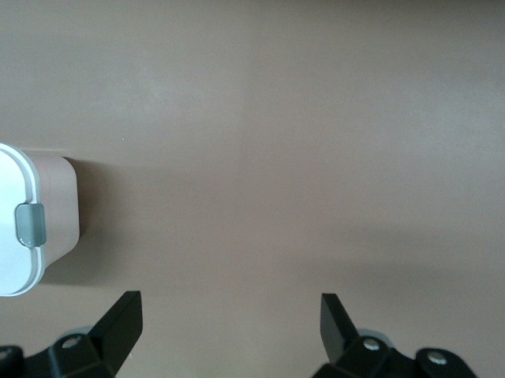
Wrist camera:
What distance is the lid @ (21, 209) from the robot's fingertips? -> 38.5 cm
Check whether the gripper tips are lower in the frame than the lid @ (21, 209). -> yes
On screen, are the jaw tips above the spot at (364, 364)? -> yes
